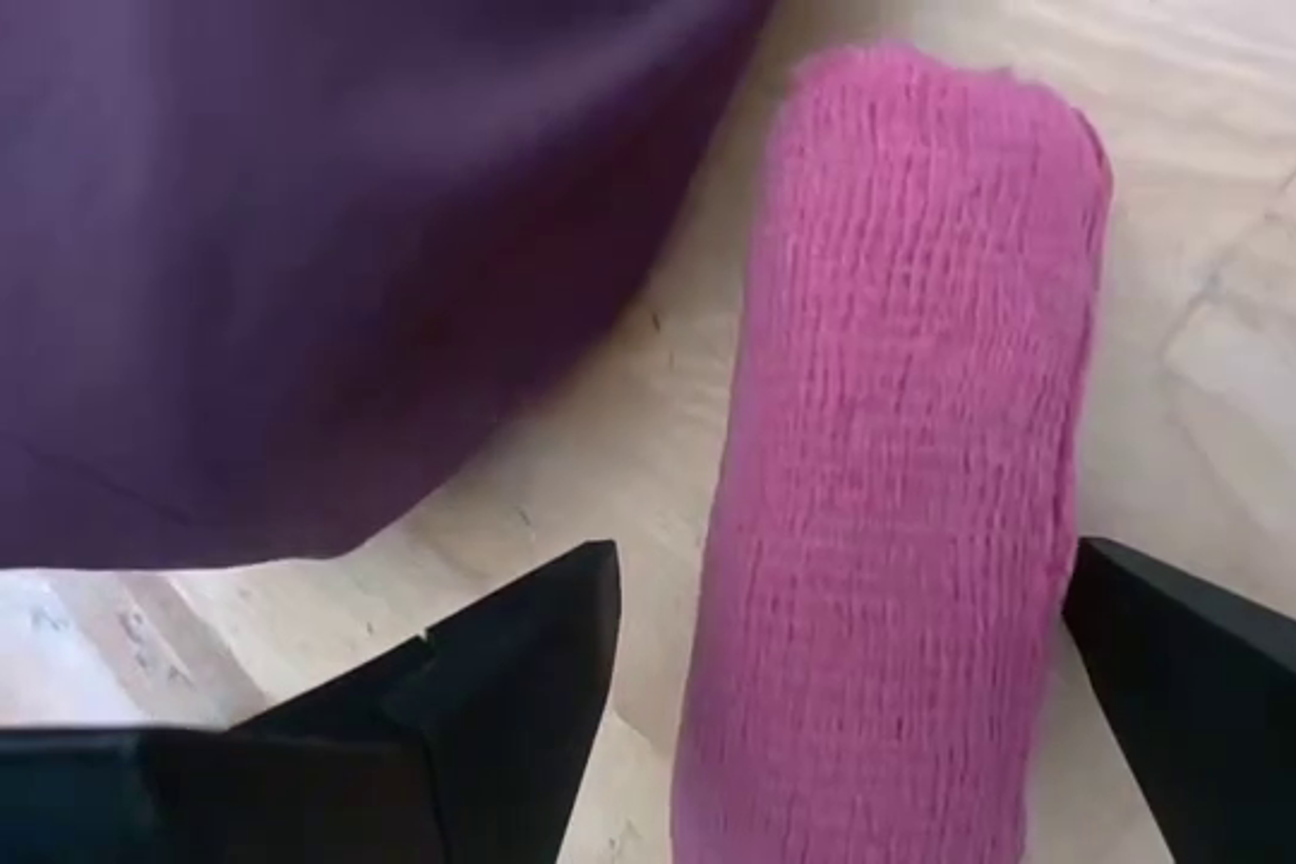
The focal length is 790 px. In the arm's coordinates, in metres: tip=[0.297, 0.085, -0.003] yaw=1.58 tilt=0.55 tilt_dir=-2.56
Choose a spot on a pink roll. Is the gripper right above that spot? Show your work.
Pink roll: at (898, 409)
Where the gripper would land: (844, 570)
Offset right in the image ≈ 0.011 m
Offset up in the image ≈ 0.020 m
Image right, in the arm's axes = (cos(yaw), sin(yaw)) = (cos(1.58), sin(1.58)) = (-0.009, 1.000)
Image up, in the arm's axes = (-sin(yaw), cos(yaw)) = (-1.000, -0.009)
Move = offset right × image right + offset up × image up = 0.011 × (-0.009, 1.000) + 0.020 × (-1.000, -0.009) = (-0.020, 0.011) m
Target = tip + move = (0.297, 0.085) + (-0.020, 0.011) = (0.277, 0.096) m
Distance to move = √((-0.020)² + 0.011²) = 0.023 m
Lined up (within 0.02 m)? 0.023 ≥ 0.02, so no
